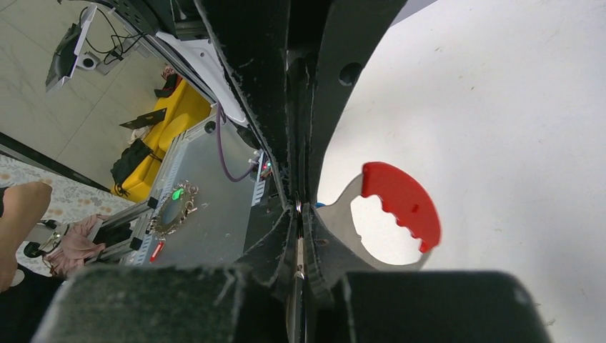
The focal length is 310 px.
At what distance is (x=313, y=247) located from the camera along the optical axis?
0.091m

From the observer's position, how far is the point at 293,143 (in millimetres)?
119

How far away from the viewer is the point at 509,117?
0.394 meters

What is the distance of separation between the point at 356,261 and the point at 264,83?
2.30 inches

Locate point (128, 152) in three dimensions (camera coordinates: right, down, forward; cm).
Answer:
(-146.5, -18.1, 256.4)

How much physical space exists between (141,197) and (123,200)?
0.260m

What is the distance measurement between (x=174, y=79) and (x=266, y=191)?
321.4cm

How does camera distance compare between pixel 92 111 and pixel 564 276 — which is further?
pixel 92 111

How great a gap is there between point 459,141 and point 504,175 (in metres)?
0.080

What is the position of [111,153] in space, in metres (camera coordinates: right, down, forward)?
(-1.688, -0.178, 2.698)

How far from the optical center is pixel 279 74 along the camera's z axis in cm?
9.3

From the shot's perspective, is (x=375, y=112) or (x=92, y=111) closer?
(x=375, y=112)

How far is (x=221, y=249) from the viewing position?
58.7 centimetres

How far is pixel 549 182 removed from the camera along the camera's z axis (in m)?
0.327

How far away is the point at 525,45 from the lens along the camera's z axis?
1.454 ft

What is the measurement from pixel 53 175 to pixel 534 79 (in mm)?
2818

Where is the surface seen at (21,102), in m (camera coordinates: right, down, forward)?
(-2.049, -0.521, 2.224)

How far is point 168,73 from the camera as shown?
341.8 cm

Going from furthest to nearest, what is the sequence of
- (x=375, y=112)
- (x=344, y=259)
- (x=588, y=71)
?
(x=375, y=112)
(x=588, y=71)
(x=344, y=259)

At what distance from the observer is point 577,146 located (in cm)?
33.0

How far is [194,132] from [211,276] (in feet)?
3.420

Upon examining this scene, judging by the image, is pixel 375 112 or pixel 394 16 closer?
pixel 394 16

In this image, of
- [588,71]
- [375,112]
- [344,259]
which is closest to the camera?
[344,259]
